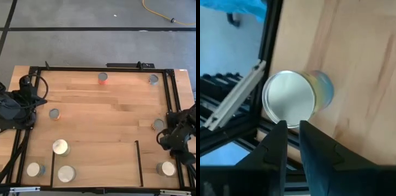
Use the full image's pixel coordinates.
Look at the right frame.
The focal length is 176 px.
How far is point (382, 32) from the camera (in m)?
0.226
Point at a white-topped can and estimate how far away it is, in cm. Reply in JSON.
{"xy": [289, 100], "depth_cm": 20.0}
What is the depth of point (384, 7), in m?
0.221
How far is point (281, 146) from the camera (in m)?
0.067
